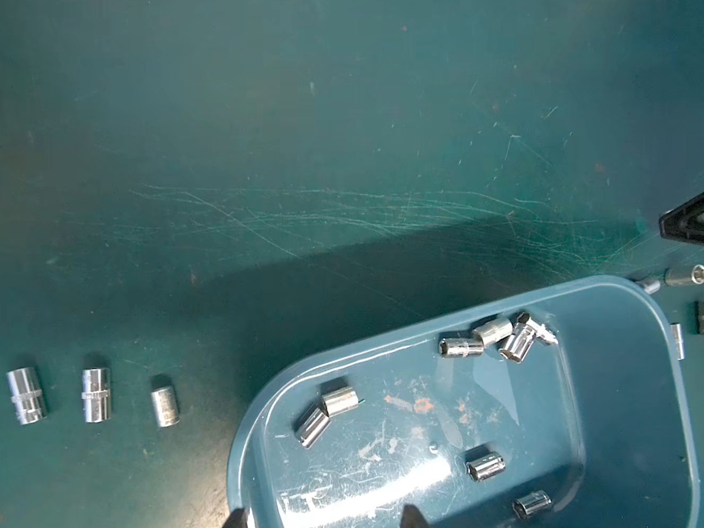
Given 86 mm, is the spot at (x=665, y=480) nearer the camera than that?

No

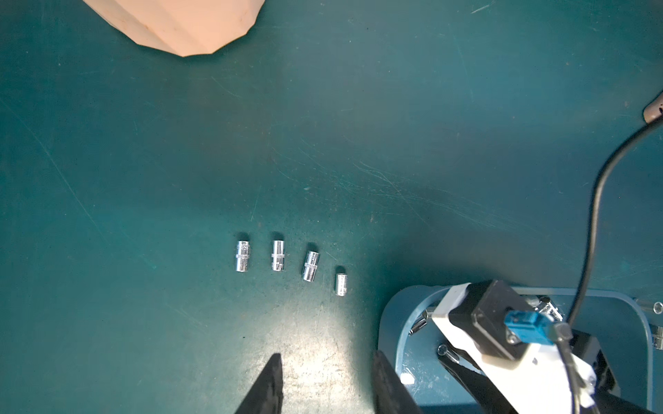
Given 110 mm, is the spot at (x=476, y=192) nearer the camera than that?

No

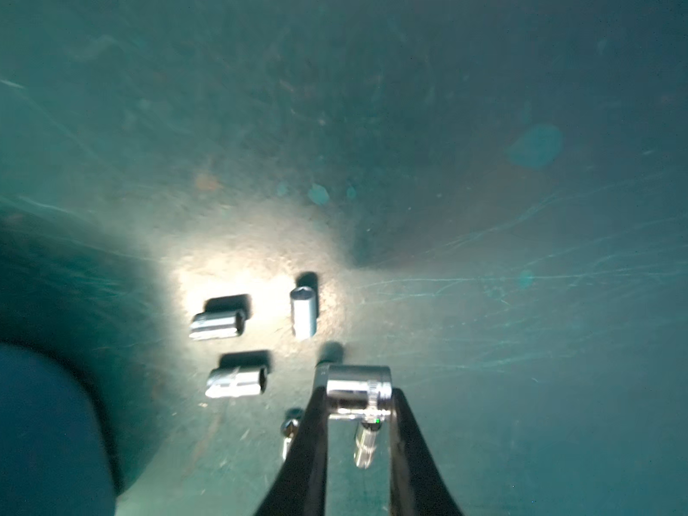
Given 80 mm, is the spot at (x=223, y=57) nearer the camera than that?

No

